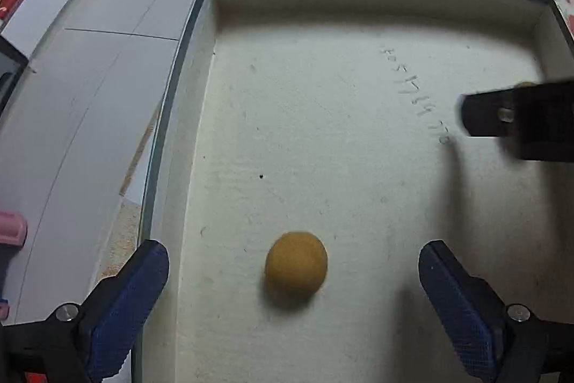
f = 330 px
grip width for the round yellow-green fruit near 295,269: 23 mm
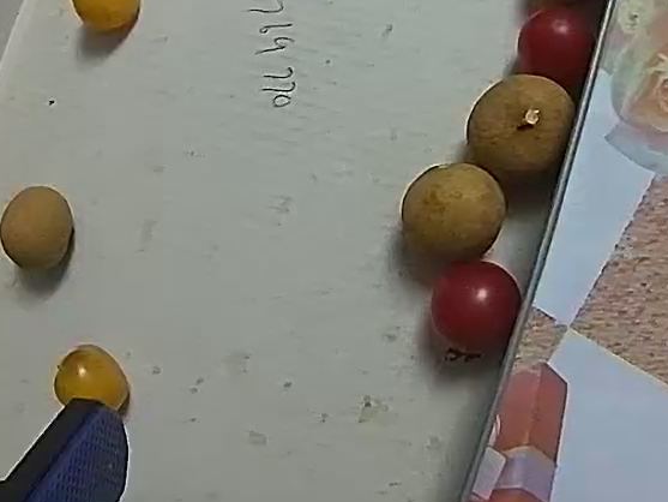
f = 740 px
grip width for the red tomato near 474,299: 21 mm
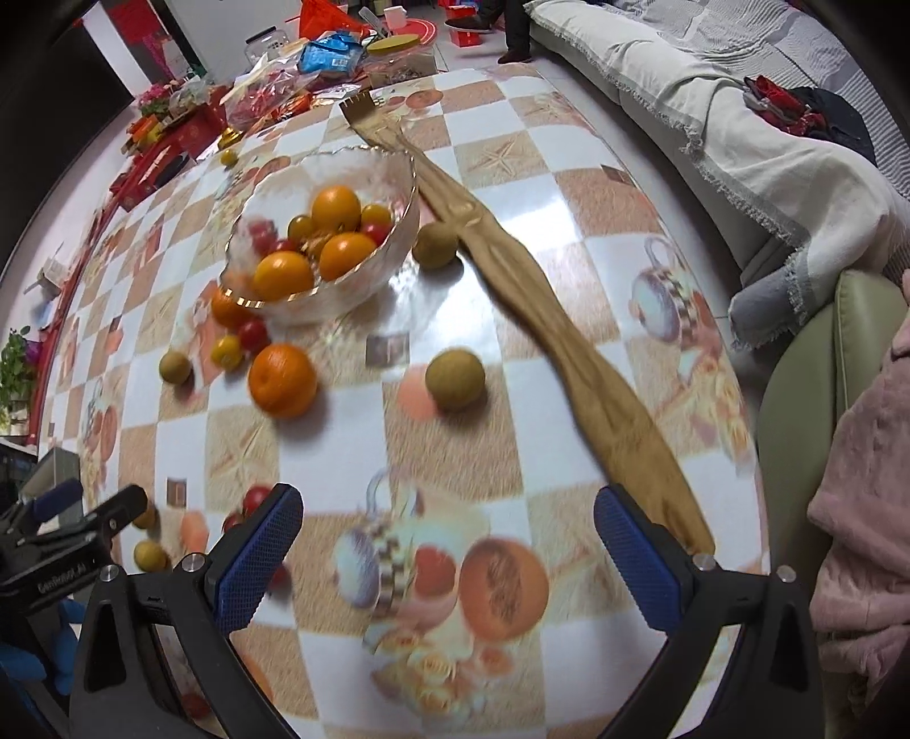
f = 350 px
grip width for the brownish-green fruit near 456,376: 26 mm
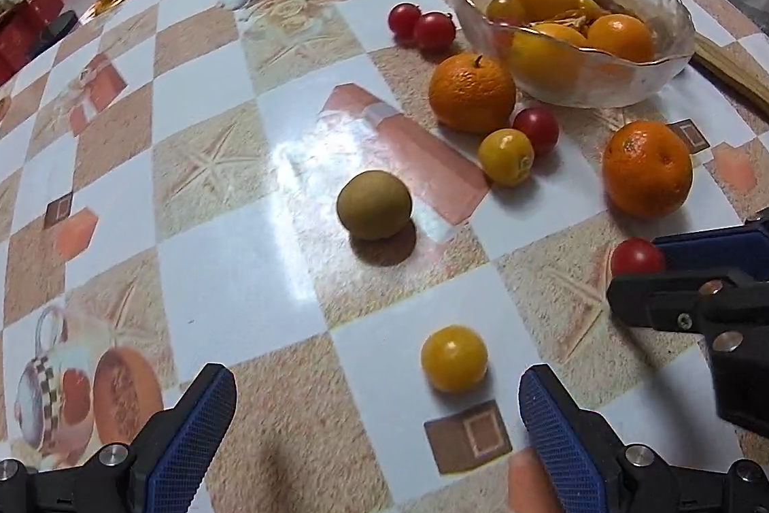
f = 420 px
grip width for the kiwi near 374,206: 25 mm
